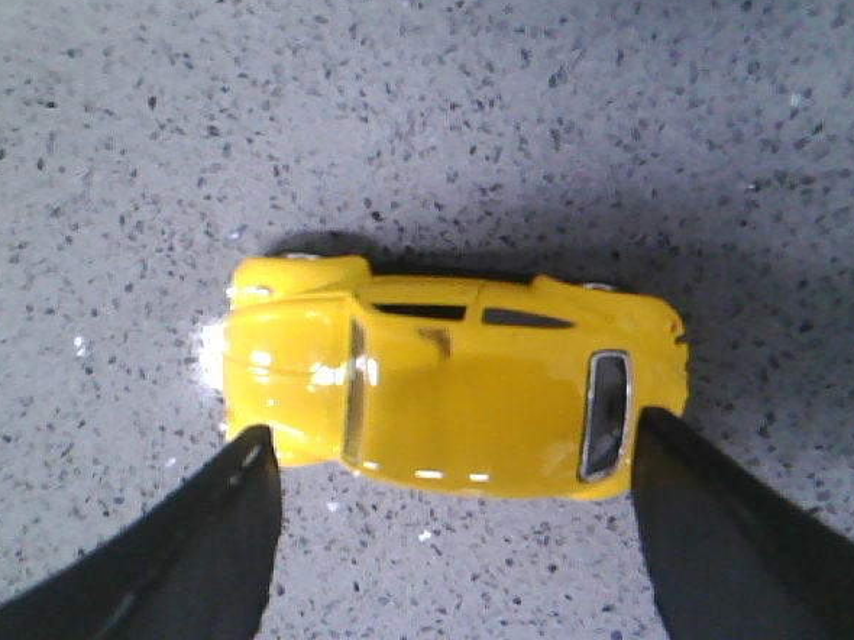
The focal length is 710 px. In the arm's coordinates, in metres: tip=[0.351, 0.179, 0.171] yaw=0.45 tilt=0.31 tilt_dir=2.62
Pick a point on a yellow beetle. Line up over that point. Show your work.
Yellow beetle: pixel (436, 382)
Going straight down, the gripper lands at: (485, 431)
Gap right in the image ≈ -0.010 m
Gap up in the image ≈ 0.010 m
Image right, in the arm's axes = (cos(yaw), sin(yaw)) = (cos(0.45), sin(0.45)) = (0.900, 0.435)
Image up, in the arm's axes = (-sin(yaw), cos(yaw)) = (-0.435, 0.900)
Move = gap right · image right + gap up · image up = -0.010 · (0.900, 0.435) + 0.010 · (-0.435, 0.900) = (-0.013, 0.005) m
Goal = tip + move = (0.351, 0.179) + (-0.013, 0.005) = (0.338, 0.184) m
Length of the move = √((-0.013)² + 0.005²) = 0.014 m
Lined up before moving (within 0.02 m)? 0.014 < 0.02, so yes
